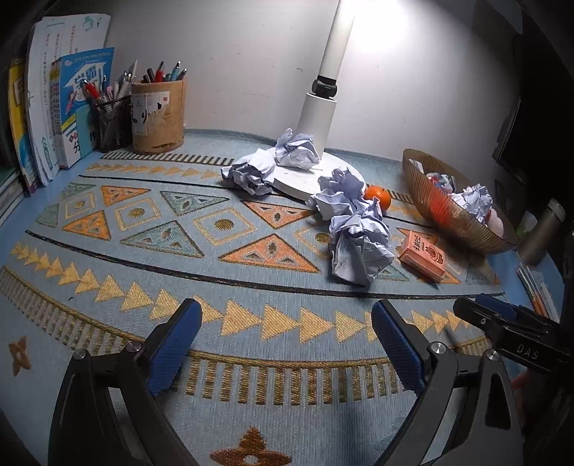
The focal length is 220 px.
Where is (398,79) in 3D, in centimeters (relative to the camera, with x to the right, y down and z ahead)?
(20.2, -28.5, 27.6)

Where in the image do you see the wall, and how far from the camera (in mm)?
[412,71], 260 mm

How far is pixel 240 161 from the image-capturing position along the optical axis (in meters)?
0.234

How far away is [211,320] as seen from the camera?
0.452ft

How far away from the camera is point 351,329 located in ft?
0.499

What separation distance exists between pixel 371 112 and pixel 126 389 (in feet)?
1.468

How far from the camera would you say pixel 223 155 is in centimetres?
31.8

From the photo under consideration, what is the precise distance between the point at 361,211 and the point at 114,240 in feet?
0.804

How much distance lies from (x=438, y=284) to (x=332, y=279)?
0.139 metres

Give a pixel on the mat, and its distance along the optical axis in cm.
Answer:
[251,286], 16.5 cm

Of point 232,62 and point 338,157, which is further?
point 338,157

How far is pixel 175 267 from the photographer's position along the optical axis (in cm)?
16.2

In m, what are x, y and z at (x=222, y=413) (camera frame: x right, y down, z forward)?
(-0.036, 0.101, 0.094)

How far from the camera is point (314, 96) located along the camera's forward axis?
25.3 centimetres

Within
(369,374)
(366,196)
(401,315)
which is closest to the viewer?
(369,374)

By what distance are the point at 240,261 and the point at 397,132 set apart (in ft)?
1.244

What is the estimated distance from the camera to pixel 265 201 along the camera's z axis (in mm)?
248

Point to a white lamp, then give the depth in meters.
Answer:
(324, 89), 0.250 meters

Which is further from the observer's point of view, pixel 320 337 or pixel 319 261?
pixel 319 261

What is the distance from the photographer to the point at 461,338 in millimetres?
154
